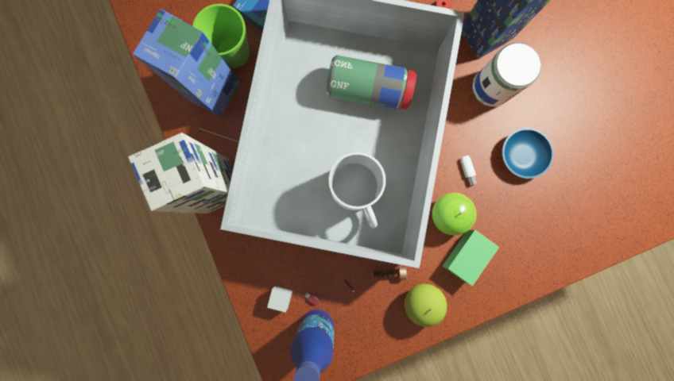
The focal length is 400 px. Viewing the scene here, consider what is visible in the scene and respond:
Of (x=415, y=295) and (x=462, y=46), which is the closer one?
(x=415, y=295)

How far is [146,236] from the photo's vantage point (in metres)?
1.44

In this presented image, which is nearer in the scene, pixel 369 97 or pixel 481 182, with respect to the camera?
pixel 369 97

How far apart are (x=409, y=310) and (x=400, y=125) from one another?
324 mm

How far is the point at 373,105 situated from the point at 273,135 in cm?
19.1

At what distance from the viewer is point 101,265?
1.43 m

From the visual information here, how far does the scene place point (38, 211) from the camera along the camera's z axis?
144.9 centimetres

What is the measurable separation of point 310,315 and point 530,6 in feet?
1.90

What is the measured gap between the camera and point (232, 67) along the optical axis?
0.72 meters

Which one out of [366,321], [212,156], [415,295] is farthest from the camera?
[366,321]

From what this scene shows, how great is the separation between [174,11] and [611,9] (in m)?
0.81

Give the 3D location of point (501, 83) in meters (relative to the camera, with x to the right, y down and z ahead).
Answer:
(0.259, -0.168, 0.625)

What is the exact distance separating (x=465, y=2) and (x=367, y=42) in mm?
199

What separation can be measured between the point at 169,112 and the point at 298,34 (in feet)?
0.91

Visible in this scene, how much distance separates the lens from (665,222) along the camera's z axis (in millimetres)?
710

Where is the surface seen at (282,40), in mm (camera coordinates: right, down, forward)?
(-98, -272, 718)

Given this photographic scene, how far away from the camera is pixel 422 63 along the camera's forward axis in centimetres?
72.9

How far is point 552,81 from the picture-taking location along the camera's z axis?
72.9cm

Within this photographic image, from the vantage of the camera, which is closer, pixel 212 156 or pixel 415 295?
pixel 212 156

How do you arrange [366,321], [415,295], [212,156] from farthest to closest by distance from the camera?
1. [366,321]
2. [415,295]
3. [212,156]

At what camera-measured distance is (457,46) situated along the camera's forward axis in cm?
61.1

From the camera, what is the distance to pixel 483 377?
4.602 ft

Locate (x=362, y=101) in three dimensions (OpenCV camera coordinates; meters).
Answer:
(0.045, -0.153, 0.686)
